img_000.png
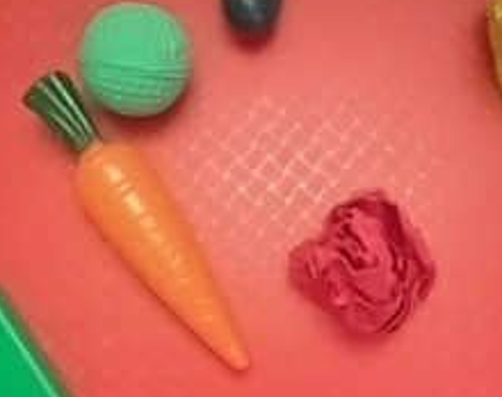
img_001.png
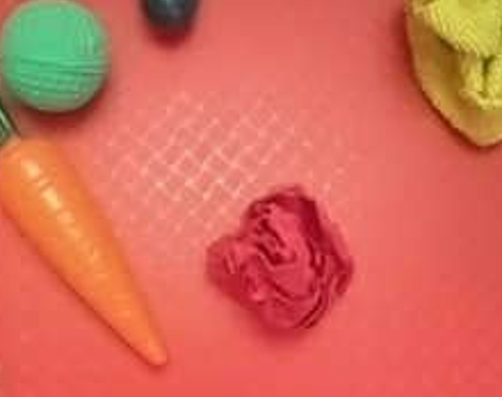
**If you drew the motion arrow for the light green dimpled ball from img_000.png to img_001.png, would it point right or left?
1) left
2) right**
1

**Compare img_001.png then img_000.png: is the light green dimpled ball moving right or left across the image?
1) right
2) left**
1

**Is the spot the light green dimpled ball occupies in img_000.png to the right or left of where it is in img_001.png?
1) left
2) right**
2

